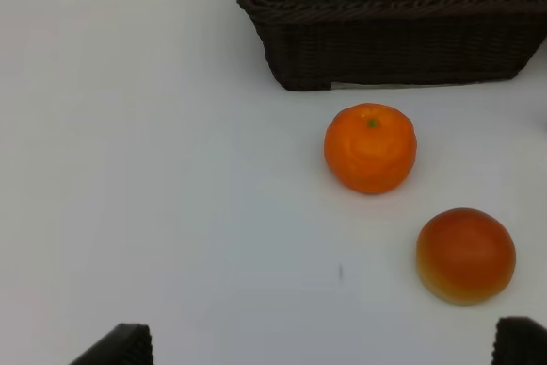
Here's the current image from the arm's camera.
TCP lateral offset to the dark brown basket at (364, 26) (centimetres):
right 4.4
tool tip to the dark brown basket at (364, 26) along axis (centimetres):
35.6
